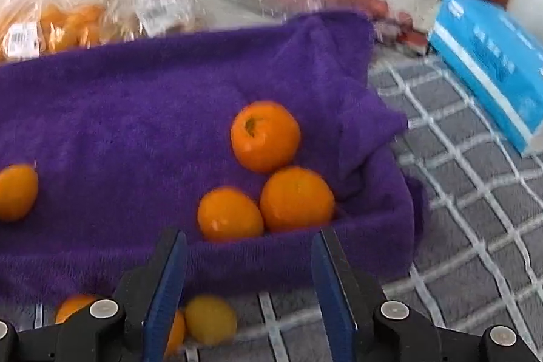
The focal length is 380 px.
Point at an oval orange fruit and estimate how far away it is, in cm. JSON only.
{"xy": [227, 214], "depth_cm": 18.4}
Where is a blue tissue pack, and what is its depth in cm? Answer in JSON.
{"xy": [533, 99], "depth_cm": 21.3}
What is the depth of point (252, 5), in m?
0.341
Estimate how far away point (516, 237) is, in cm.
18.4
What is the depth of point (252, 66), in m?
0.312
